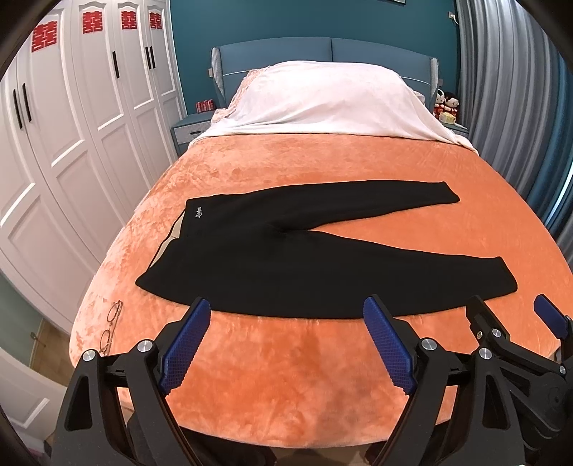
The spot at x=229, y=383 lies at roughly 30 centimetres from the camera.
The bed at x=287, y=394 lies at roughly 29 centimetres from the camera.
The spot at x=157, y=252 lies at roughly 51 centimetres from the camera.
The spot at x=139, y=195 lies at roughly 137 centimetres from the camera.
The spot at x=119, y=135 lies at roughly 107 centimetres from the camera.
The spot at x=328, y=117 lies at roughly 109 centimetres from the camera.
Between the spot at x=383, y=414 and the spot at x=172, y=65, the one that lies farther from the camera is the spot at x=172, y=65.
